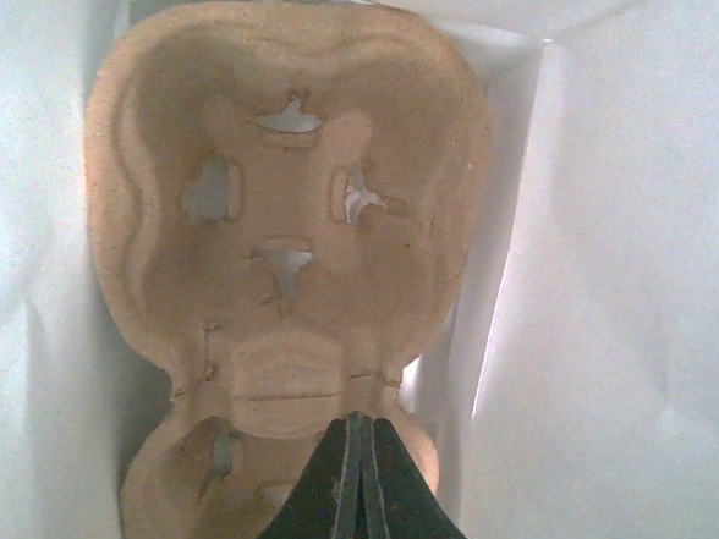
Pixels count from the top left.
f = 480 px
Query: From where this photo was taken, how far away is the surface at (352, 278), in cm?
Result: Approximately 13.9 cm.
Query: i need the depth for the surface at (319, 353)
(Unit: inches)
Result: Close to 4.9 in.
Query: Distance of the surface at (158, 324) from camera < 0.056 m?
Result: No.
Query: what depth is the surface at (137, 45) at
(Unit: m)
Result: It's roughly 0.105 m from the lens.
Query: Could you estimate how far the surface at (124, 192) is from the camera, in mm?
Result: About 112 mm.
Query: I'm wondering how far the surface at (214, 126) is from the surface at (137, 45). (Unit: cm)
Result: Somewhere around 2.6 cm.
